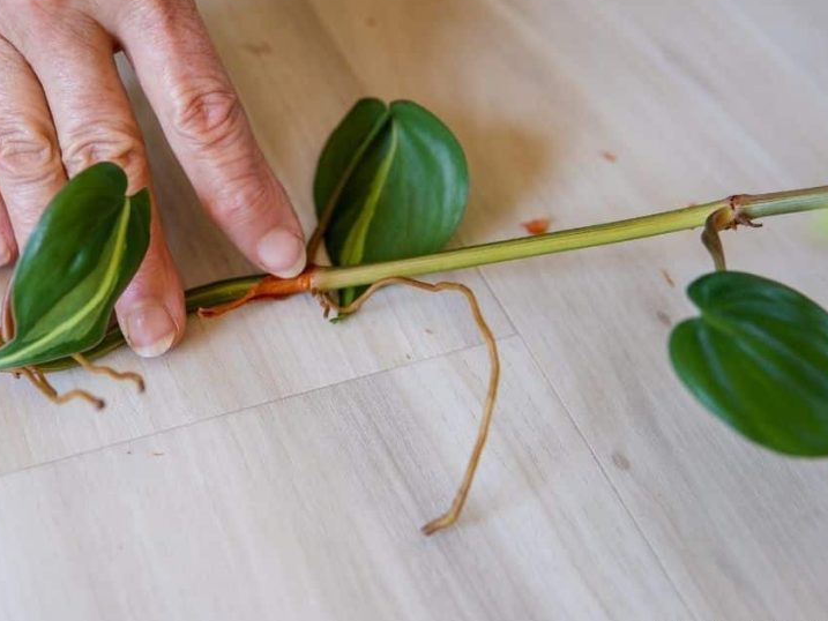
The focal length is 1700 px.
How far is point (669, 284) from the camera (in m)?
0.459
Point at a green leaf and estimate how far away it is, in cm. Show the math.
Pixel: (74, 269)
Opposite edges: (22, 366), (124, 172)
Size in pixels = √((124 − 22)² + (366 − 172)²) = 219 px
Physical size ≈ 5.1 cm
Distance = focal length × physical size ÷ size in pixels = 1700 × 5.1 ÷ 219 = 39.6 cm
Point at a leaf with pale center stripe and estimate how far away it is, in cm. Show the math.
Pixel: (390, 184)
Opposite edges: (343, 302), (420, 106)
Size in pixels = √((420 − 343)² + (302 − 106)²) = 211 px
Physical size ≈ 5.6 cm
Distance = focal length × physical size ÷ size in pixels = 1700 × 5.6 ÷ 211 = 45.1 cm
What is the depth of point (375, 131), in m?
0.458
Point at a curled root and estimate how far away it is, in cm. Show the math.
Pixel: (490, 395)
Opposite edges: (409, 279), (461, 514)
Size in pixels = √((461 − 409)² + (514 − 279)²) = 241 px
Physical size ≈ 5.8 cm
Distance = focal length × physical size ÷ size in pixels = 1700 × 5.8 ÷ 241 = 40.9 cm
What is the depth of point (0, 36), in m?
0.452
